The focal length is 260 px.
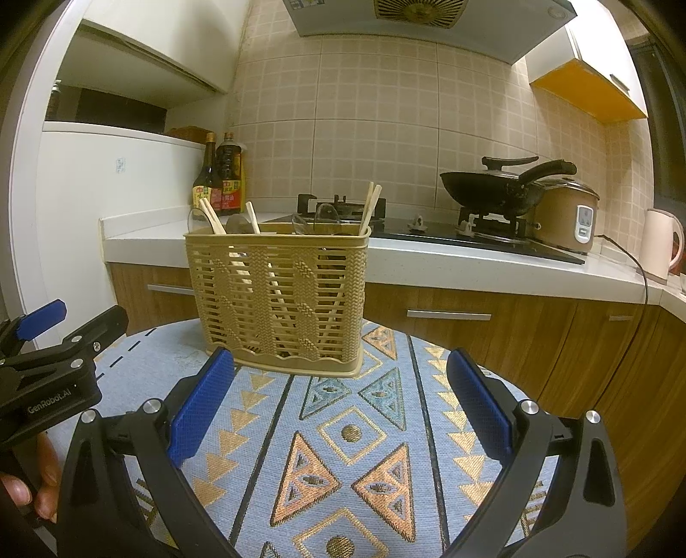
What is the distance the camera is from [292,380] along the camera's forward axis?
0.252 m

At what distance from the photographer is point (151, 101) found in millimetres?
668

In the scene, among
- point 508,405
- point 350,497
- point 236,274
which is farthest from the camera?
point 236,274

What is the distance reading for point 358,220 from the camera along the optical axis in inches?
23.16

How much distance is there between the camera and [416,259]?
1.157 feet

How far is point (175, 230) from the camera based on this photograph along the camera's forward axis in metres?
0.471

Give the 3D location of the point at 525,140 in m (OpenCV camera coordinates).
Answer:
(0.738, -0.559, 0.755)

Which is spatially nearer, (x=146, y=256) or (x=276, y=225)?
(x=276, y=225)

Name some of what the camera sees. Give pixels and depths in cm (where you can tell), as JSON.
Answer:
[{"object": "tan slatted utensil basket", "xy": [278, 296], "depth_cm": 23.5}, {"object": "rice cooker", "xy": [565, 214]}, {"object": "black wok", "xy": [497, 184], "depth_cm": 50.1}, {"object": "kettle", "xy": [662, 242]}]

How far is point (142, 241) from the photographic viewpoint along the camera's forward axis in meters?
0.385

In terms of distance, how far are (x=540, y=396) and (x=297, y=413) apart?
0.568 meters

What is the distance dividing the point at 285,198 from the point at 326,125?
0.310m

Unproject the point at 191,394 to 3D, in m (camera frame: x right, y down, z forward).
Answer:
(-0.048, 0.036, 0.069)

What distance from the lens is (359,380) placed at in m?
0.257

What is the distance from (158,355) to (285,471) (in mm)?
223

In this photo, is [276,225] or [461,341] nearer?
[276,225]

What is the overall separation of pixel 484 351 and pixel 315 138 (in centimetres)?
84.0

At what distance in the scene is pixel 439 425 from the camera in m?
0.194
